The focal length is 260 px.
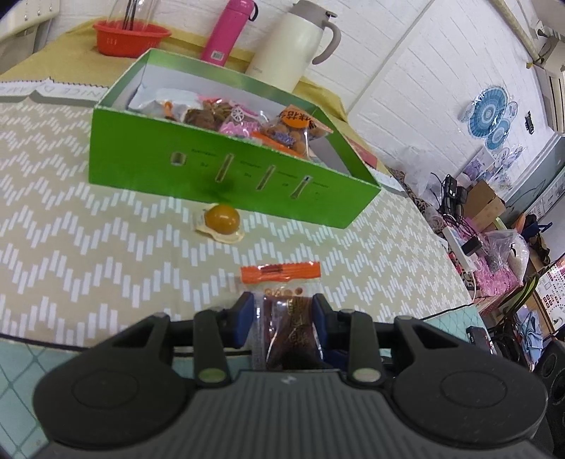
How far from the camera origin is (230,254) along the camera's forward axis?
20.2 cm

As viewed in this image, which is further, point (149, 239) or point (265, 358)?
point (149, 239)

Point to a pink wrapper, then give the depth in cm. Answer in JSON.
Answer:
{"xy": [236, 125], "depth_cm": 26.7}

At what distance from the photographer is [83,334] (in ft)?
0.344

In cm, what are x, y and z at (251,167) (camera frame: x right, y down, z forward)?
(-3.2, -5.4, 20.5)

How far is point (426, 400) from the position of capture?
4.6cm

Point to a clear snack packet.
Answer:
[286, 317]

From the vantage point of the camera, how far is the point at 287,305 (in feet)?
0.481

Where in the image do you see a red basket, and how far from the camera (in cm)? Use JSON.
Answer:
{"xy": [131, 37], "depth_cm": 31.2}

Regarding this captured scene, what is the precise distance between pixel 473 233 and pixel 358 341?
4.384ft

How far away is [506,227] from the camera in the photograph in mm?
2107

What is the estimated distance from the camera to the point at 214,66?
29.5 cm

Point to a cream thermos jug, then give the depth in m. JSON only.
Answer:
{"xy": [300, 42], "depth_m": 0.483}

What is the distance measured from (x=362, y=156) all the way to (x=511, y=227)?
272.1cm

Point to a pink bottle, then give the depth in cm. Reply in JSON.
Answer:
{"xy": [227, 31], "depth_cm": 44.9}

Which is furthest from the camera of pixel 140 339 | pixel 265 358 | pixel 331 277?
pixel 331 277

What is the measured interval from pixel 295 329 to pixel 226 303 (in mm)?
56

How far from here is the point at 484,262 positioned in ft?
3.288

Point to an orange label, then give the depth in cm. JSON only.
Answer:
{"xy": [294, 118], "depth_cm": 27.0}

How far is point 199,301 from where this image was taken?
0.532 ft

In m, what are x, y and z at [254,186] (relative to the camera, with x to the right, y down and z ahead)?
(-0.031, -0.041, 0.222)

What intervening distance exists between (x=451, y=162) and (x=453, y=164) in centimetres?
1.9
